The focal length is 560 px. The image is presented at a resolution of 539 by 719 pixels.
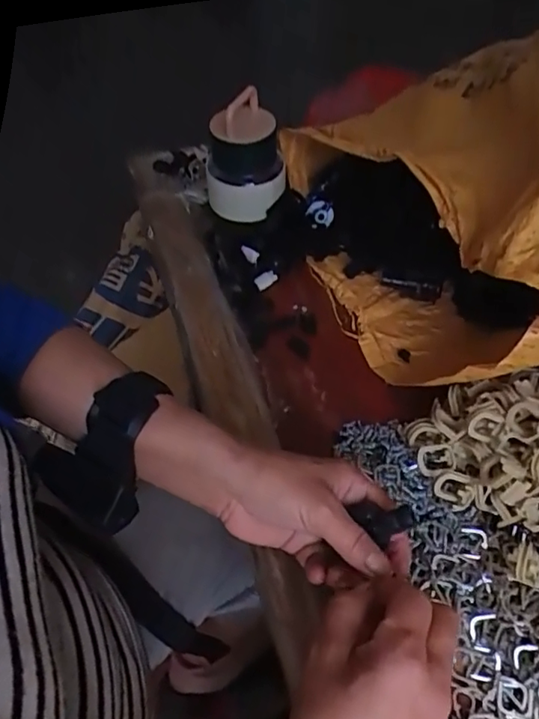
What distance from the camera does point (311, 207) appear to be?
0.544 m

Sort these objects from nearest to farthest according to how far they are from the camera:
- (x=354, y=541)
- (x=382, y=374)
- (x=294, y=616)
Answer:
(x=354, y=541) < (x=294, y=616) < (x=382, y=374)

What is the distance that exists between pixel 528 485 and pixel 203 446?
0.686ft

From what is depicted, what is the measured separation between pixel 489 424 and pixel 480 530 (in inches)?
2.78

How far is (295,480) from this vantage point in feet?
1.029

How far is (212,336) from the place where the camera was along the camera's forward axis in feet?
1.568

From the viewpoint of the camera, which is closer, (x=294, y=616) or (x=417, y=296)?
(x=294, y=616)

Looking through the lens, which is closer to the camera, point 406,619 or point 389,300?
point 406,619

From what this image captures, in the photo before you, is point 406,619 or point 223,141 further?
point 223,141

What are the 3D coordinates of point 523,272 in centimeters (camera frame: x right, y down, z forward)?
(13.7, -4.7, 30.0)

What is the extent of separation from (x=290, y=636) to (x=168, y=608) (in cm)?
19.7

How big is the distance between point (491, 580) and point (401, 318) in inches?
9.31

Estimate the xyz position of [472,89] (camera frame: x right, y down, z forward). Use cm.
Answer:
(21.0, -27.9, 57.5)

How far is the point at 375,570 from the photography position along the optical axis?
0.304m

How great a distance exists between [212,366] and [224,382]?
0.73 inches

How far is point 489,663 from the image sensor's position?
0.331 metres

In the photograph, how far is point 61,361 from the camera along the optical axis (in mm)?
350

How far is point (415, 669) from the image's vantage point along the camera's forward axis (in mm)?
242

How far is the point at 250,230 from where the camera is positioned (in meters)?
0.574

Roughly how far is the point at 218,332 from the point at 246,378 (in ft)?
0.167

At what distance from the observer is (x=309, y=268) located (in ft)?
1.801

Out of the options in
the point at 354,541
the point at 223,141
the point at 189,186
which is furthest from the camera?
the point at 189,186

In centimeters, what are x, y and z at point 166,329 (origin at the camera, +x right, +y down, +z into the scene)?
(-21.4, -6.1, 115.5)
